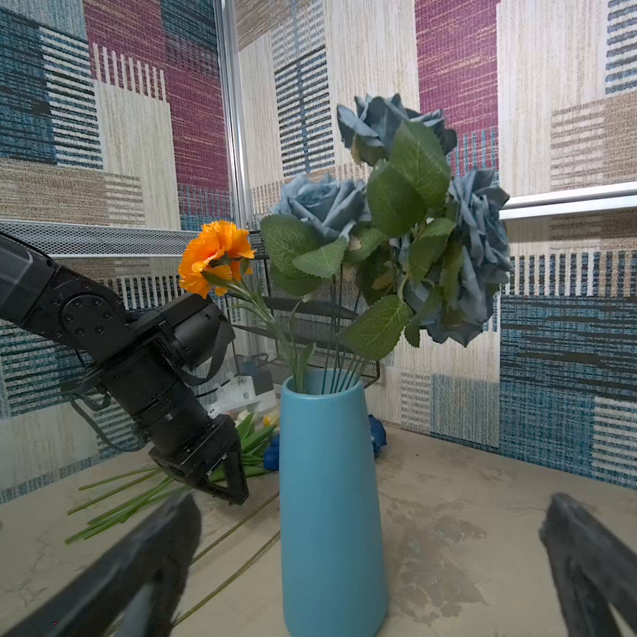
Input: Turn this picture upside down. Is the orange flower located at column 215, row 250 then on the right or left of the blue vase?
Output: right
Input: Which side of the orange flower located at column 215, row 250, left or right as the camera sees it, would you poke so that it slides closer to the blue vase?
Output: left
